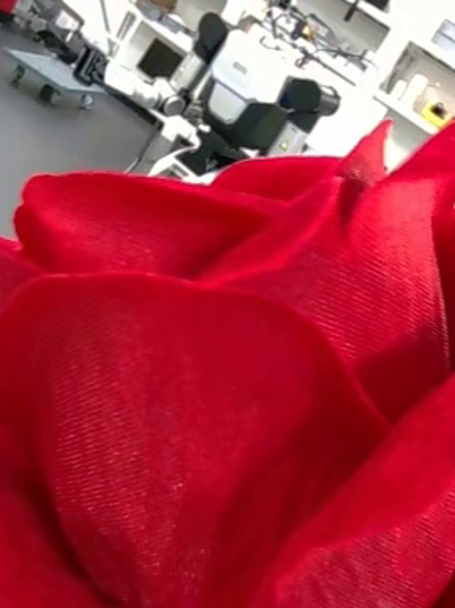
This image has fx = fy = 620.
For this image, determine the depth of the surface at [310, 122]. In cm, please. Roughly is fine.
201
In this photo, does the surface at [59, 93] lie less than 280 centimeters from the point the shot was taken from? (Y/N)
N
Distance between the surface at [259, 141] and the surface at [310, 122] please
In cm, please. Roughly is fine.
17
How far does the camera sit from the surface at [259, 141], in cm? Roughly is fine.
206
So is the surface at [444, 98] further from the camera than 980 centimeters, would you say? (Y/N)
N
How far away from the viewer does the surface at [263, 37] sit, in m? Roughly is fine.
2.02
